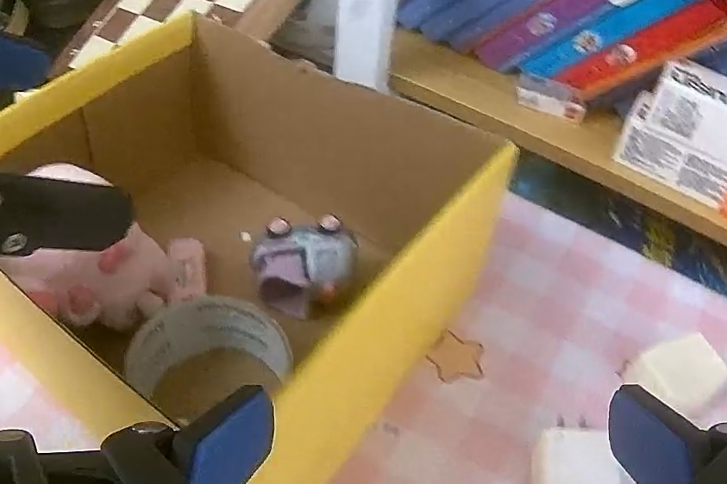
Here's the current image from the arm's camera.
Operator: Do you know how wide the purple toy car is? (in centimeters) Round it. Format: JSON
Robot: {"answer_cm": 6}
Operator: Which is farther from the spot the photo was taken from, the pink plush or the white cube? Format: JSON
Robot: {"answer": "white cube"}
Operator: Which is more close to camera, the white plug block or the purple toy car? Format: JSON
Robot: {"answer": "white plug block"}
